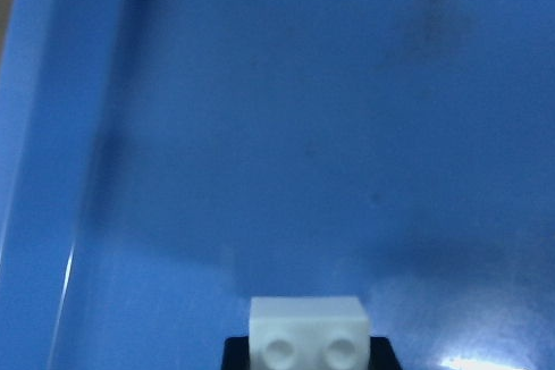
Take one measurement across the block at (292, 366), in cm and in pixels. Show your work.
Real size ≈ 3.2 cm
Edge pixels: (250, 366), (368, 366)
Size in pixels = 368 − 250 = 118 px
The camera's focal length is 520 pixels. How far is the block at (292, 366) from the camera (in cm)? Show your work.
Depth = focal length × real size / size in pixels = 520 × 3.2 / 118 = 14.1 cm
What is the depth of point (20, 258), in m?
0.18
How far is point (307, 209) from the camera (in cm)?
18.9
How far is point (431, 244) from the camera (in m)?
0.19
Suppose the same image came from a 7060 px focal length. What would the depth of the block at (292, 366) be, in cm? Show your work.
Depth = focal length × real size / size in pixels = 7060 × 3.2 / 118 = 191.5 cm
